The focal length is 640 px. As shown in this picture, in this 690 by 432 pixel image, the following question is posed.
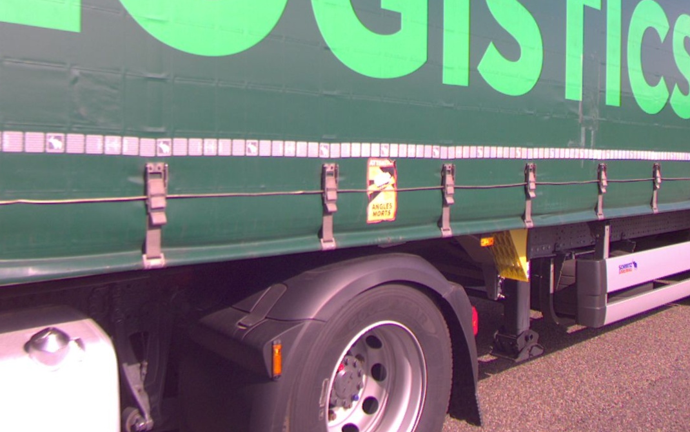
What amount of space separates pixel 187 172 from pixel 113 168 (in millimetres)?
241

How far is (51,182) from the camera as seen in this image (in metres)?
1.73

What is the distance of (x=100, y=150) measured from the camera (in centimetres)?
177

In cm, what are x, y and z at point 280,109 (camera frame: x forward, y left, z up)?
(223, 23, 36)

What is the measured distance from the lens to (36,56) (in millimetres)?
1656

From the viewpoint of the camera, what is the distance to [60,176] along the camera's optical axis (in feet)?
5.66

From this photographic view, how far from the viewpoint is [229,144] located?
2110 millimetres

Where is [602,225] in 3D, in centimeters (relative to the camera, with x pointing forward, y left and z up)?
(503, -196, -6)

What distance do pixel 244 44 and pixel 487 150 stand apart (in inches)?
52.5

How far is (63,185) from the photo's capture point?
172 centimetres

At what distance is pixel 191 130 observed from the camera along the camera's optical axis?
1966mm

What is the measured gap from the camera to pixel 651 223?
5.73m

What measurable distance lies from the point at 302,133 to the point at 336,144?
25 cm

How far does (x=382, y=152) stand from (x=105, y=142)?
114cm

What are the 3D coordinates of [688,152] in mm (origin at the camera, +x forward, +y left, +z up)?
(4716, -2467, 450)

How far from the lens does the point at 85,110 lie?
1780 mm

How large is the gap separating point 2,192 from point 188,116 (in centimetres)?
58

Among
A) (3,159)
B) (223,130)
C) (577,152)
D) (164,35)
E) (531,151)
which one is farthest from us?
(577,152)

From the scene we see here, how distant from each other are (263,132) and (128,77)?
0.49 m

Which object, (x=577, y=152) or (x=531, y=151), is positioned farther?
(x=577, y=152)

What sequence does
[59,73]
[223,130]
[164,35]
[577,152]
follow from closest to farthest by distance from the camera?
[59,73]
[164,35]
[223,130]
[577,152]

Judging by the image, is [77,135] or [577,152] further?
[577,152]
